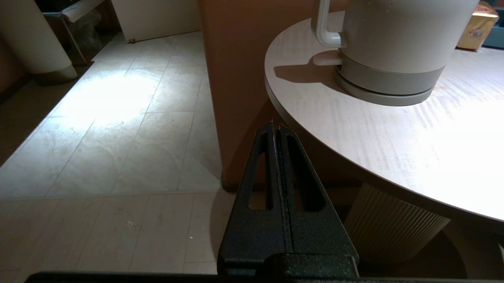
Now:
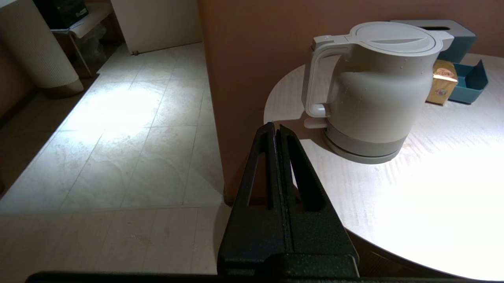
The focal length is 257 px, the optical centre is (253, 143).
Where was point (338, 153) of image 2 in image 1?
[355, 96]
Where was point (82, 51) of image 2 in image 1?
[76, 38]
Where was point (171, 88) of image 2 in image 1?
[168, 74]
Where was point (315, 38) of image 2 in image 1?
out of view
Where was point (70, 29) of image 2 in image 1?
[62, 12]
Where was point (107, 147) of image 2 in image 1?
[99, 133]
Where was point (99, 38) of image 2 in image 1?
[94, 25]
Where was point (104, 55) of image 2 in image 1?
[99, 43]
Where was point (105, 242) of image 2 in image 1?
[93, 229]
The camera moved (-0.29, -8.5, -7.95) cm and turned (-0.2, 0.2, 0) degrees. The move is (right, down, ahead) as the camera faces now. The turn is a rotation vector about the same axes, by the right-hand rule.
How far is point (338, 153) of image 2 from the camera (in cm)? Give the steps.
In image 1: (355, 96)
Lens distortion: small
Corrected for the turn = (355, 96) rotated by (0.2, -0.2, 0) degrees = (354, 95)
Disparity in y = 95 - 153 = -58 px
Pixels from centre = 95 - 143 = -48 px
Depth = (focal length * move down - pixels from centre * move ahead) / disparity = (257 * (-8.5) - (-48) * (-7.95)) / (-58) = (-2184.5 - 381.6) / (-58) = -2566.1 / (-58) = 44.2 cm
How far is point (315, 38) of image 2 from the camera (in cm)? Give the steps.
In image 1: out of view, so can't triangulate
Estimated depth: about 34.6 cm
